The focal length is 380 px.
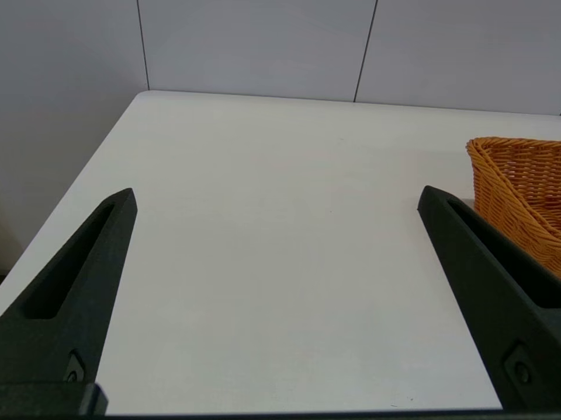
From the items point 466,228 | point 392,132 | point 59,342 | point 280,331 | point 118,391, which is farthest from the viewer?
point 392,132

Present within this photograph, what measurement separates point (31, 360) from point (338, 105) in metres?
0.699

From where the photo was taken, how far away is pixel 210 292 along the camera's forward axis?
0.353 metres

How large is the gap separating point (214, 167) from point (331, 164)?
0.554 ft

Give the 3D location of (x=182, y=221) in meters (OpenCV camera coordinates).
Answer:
(-0.112, 0.014, 0.422)

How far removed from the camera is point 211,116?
62.3 centimetres

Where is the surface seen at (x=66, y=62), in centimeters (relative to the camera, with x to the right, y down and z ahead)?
(-38.8, -26.8, 65.7)

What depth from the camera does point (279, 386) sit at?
0.293m

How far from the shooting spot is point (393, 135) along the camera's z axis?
641 mm

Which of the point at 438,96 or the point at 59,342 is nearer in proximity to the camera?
the point at 59,342

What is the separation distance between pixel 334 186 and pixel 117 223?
0.429m

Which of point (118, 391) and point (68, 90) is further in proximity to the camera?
point (68, 90)

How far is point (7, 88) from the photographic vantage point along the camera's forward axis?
27.11 inches

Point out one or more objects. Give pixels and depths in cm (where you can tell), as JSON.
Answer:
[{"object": "table", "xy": [250, 245], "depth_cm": 40.6}, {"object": "basket", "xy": [525, 192]}]

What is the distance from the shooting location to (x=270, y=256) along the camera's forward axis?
1.303 feet

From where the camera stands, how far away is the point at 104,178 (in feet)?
1.519

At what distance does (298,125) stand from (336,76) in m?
0.134

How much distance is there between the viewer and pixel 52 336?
0.214 feet
